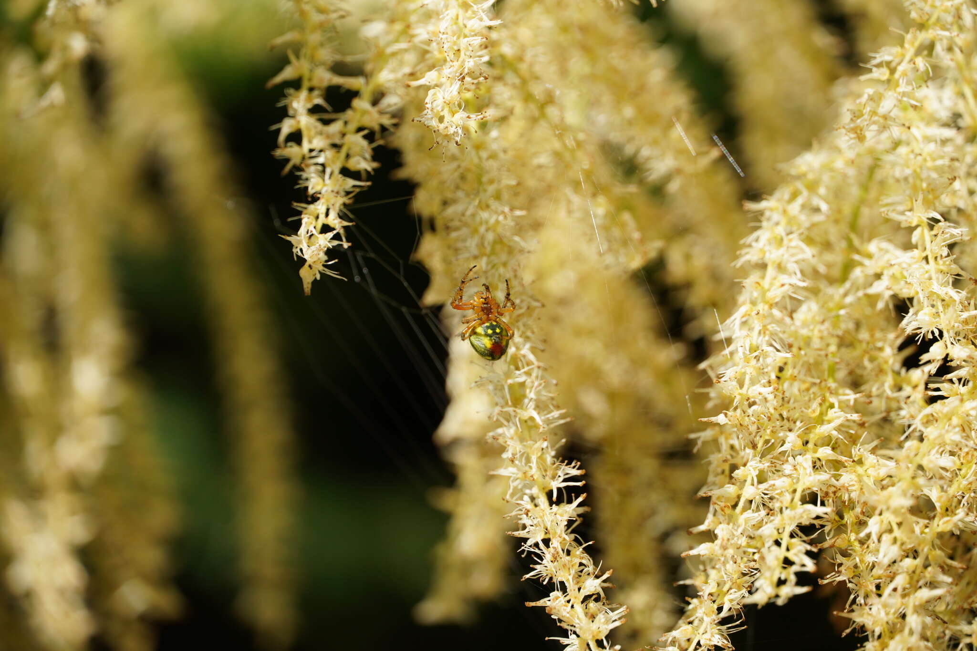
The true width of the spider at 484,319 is 0.6 cm.
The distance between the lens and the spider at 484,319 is 12.5 cm.
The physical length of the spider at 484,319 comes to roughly 1.0 cm.
